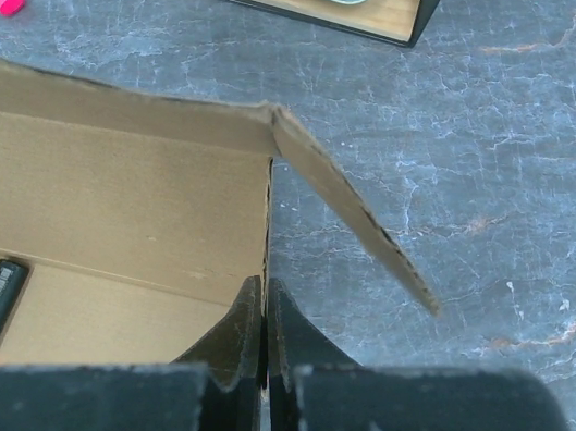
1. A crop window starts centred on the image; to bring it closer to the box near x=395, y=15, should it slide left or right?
right
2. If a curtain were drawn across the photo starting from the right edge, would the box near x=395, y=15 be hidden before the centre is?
yes
